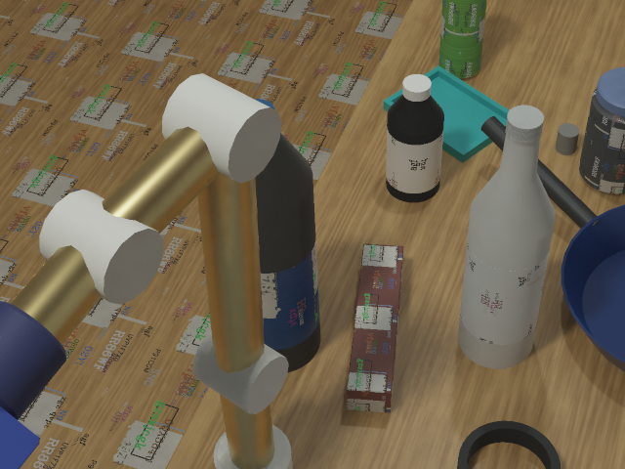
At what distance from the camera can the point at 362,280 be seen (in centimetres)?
117.8

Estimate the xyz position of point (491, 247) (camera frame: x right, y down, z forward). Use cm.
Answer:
(16.0, 1.2, 101.6)

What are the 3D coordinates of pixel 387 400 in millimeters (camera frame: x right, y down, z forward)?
(72, 159, 1092)

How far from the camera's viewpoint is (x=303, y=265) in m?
1.043

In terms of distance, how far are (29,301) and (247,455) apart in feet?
1.200

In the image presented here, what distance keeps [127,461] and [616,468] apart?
0.941m

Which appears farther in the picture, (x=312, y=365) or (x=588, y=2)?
(x=588, y=2)

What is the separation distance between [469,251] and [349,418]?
0.203 metres

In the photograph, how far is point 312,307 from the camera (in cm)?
110.3

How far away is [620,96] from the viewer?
121.4 cm

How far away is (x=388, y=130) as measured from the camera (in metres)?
1.250

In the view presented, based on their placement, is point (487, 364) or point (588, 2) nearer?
point (487, 364)

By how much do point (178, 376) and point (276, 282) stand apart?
2.952 feet

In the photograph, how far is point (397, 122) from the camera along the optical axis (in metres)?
1.227

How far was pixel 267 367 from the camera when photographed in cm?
92.0

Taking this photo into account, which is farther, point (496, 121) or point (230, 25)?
point (230, 25)

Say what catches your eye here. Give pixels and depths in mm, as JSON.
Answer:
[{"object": "bottle", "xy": [507, 251], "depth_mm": 1011}, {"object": "cap", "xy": [566, 139], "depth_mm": 1325}]

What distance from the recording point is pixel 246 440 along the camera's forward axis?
993 mm
